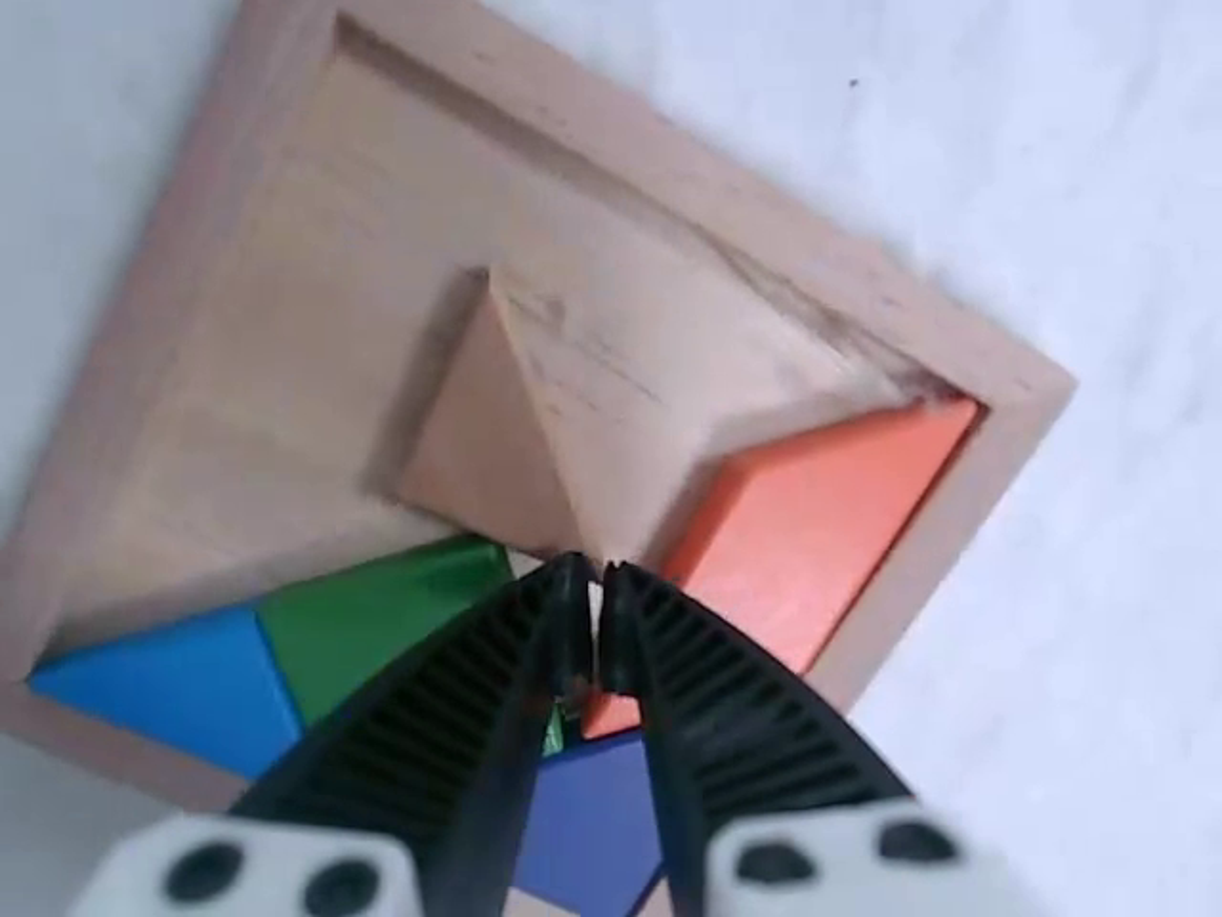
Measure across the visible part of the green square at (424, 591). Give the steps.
Physical size ≈ 3.5 cm
Endpoints: (279, 664), (503, 552)
Size in pixels = √((503 - 279)² + (664 - 552)²) = 250 px
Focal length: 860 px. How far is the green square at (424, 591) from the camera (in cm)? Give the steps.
Distance = focal length · physical size / size in pixels = 860 · 3.5 / 250 = 12.0 cm
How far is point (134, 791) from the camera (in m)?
0.13
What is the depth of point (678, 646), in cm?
10.2
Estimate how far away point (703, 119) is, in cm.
11.4
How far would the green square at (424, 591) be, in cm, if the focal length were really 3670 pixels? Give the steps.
Distance = focal length · physical size / size in pixels = 3670 · 3.5 / 250 = 51.4 cm
